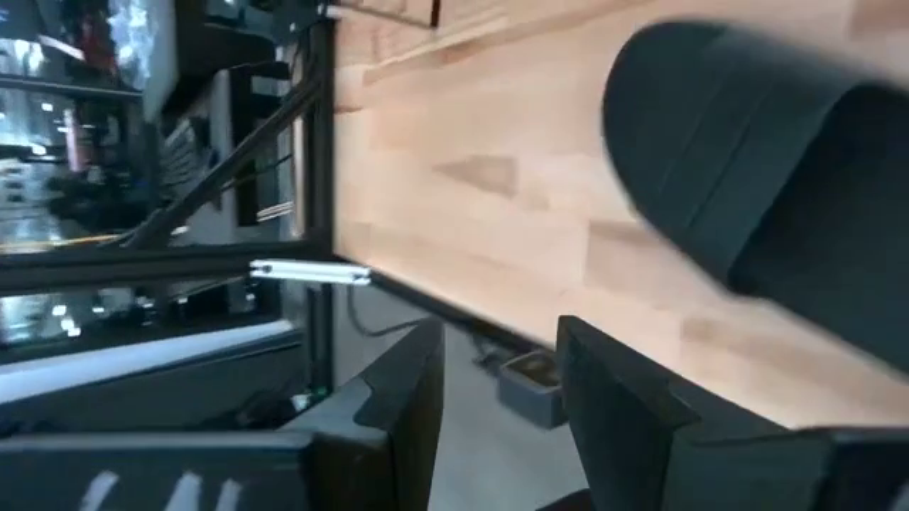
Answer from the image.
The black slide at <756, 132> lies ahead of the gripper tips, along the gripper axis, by 7.6 cm.
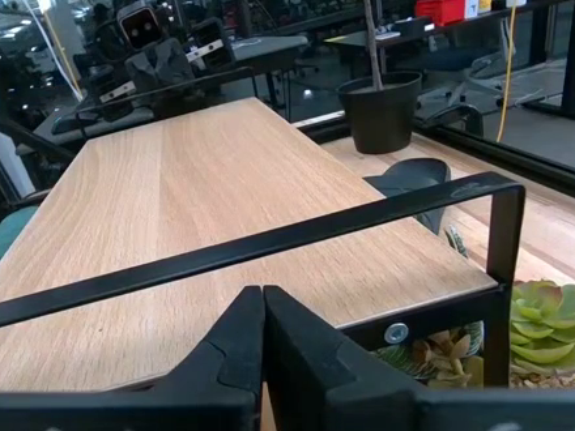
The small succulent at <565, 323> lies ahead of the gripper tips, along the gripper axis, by 6.9 cm.
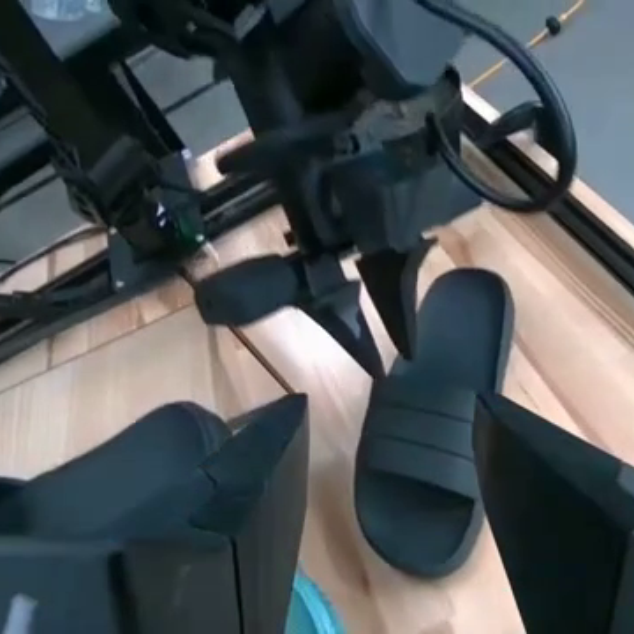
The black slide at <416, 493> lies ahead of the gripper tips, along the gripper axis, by 22.8 cm.
